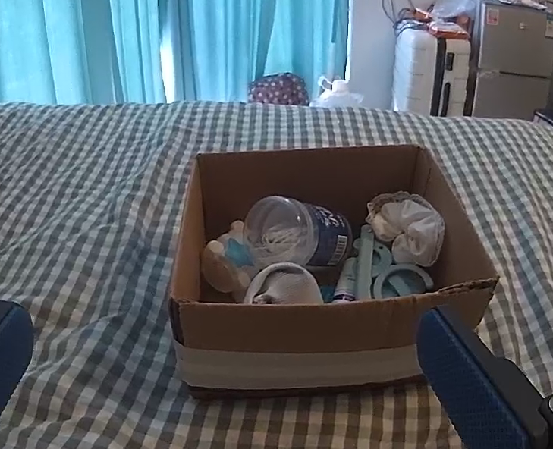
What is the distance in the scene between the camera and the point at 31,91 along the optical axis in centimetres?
109.2

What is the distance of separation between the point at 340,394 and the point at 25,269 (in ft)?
1.043

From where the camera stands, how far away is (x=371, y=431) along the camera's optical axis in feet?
1.046

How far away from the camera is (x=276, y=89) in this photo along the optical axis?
2291mm

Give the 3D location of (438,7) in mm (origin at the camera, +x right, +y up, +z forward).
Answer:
(770, 966, 1895)

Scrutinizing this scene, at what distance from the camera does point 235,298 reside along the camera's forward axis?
0.408m

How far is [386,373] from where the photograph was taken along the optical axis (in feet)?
1.080

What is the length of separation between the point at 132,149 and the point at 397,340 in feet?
1.562

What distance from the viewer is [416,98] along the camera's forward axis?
1908 millimetres

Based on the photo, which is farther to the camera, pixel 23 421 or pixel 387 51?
pixel 387 51

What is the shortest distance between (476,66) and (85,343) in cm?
197.5

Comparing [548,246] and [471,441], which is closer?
[471,441]

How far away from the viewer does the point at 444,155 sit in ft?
2.025

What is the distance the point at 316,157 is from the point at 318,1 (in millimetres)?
2084

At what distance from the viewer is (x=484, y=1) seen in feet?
5.577

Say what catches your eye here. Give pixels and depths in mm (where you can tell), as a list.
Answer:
- small soft toy (224, 262): 401 mm
- crumpled white cloth (410, 224): 397 mm
- clear plastic bottle (296, 235)
- white suitcase (417, 68): 1837 mm
- small grey refrigerator (516, 57): 1789 mm
- cardboard box (303, 337): 294 mm

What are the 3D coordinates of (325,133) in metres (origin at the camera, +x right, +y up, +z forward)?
(0.070, 0.125, 0.643)

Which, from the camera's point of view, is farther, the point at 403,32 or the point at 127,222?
the point at 403,32
